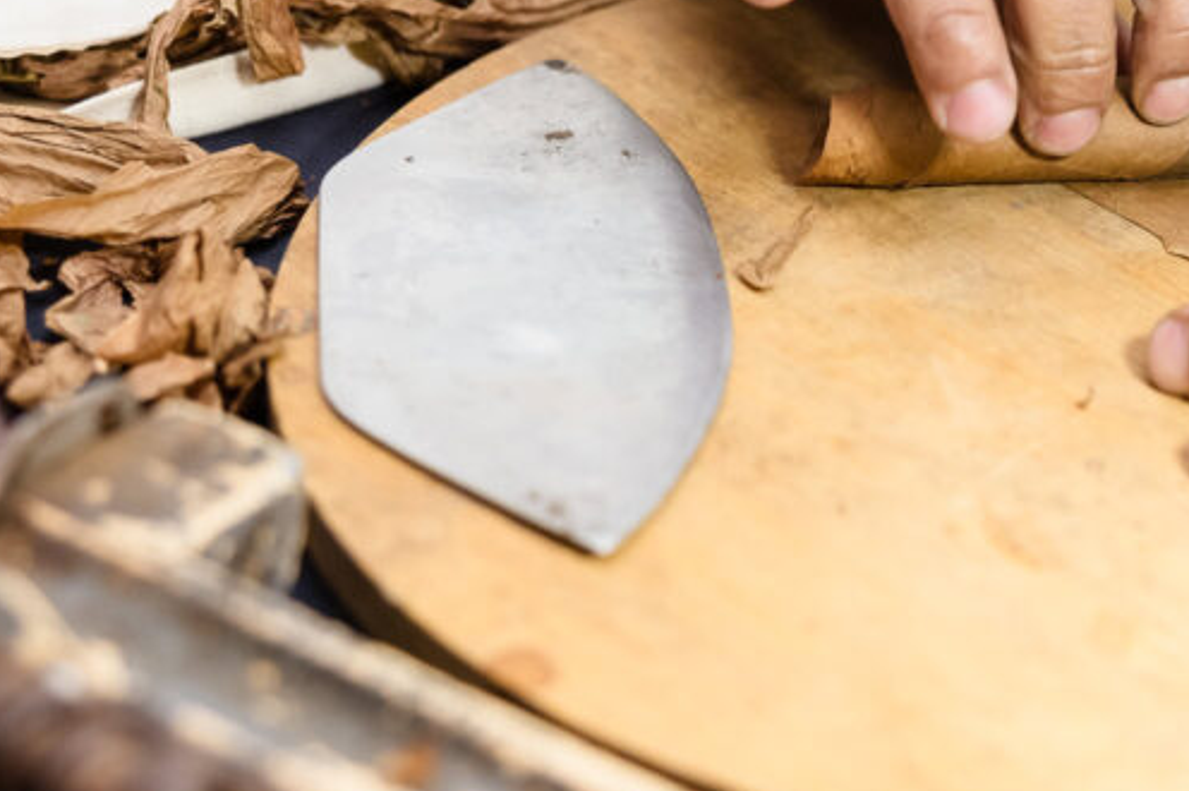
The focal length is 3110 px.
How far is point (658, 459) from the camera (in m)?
0.660
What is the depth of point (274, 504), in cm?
60.1
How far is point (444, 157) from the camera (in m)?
0.746
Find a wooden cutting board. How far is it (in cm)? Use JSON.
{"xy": [1031, 547], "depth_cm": 65.6}
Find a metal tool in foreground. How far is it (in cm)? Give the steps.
Position in the image: (528, 303)
Edge pixels: (435, 111), (631, 528)
Size in the image = sqrt((631 - 435)^2 + (528 - 111)^2) = 461 px
Real size: about 10.4 cm
Depth = focal length * real size / size in the image = 3110 * 10.4 / 461 = 70.2 cm
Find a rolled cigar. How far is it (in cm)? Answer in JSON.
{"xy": [1144, 147], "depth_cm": 77.5}
